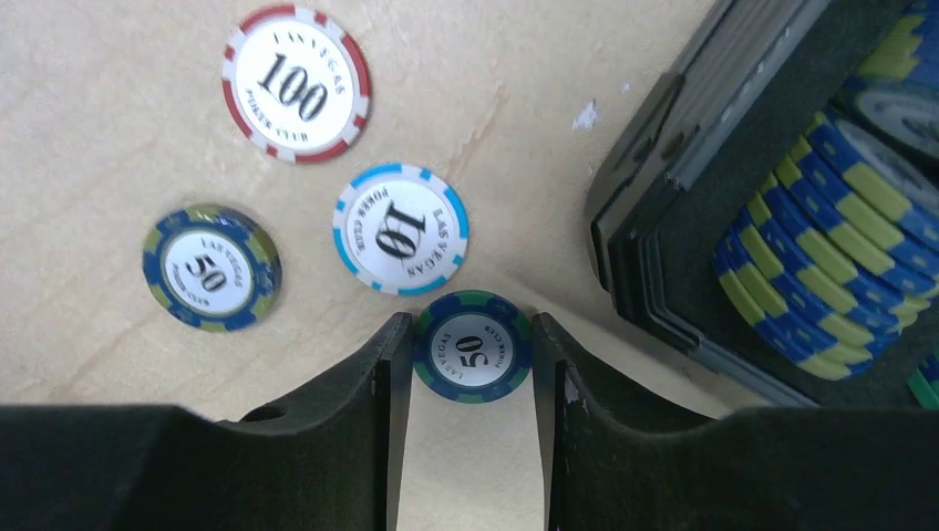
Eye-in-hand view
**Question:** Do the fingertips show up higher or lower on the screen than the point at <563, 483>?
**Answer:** higher

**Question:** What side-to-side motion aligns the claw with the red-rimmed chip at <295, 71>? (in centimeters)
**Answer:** 4.7 to the left

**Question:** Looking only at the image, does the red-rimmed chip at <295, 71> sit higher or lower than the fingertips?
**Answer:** higher

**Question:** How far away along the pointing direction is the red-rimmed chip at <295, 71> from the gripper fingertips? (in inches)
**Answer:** 1.6

